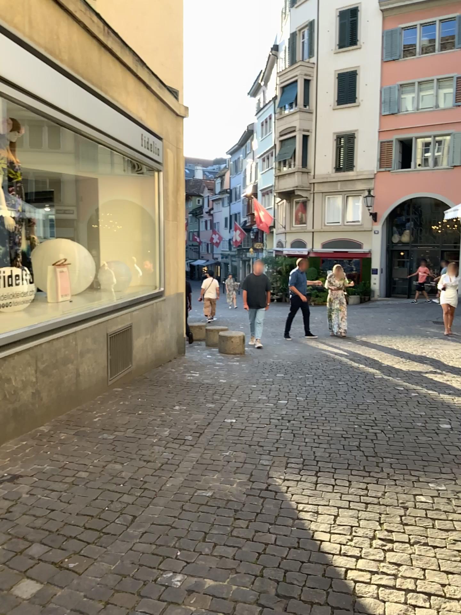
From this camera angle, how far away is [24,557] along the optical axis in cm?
234

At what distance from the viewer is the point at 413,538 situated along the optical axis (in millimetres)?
2656

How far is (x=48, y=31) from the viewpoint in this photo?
14.2ft

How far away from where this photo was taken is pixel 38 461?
11.5ft

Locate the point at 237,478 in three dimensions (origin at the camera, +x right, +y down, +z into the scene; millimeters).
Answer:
(54, 1176, 3404)

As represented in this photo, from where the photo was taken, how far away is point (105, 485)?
126 inches

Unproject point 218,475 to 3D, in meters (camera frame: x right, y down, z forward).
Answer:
(-0.07, 1.17, 3.44)

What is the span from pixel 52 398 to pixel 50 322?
0.68 metres

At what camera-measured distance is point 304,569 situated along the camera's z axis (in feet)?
7.72

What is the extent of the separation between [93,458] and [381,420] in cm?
259

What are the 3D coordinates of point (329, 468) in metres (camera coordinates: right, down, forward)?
(0.70, 1.18, 3.61)

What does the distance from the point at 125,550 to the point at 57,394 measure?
2389 mm

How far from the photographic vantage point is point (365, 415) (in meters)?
4.86

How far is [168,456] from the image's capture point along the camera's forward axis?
376 cm

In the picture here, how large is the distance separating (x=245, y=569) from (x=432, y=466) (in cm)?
192

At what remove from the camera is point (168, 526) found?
2.72m
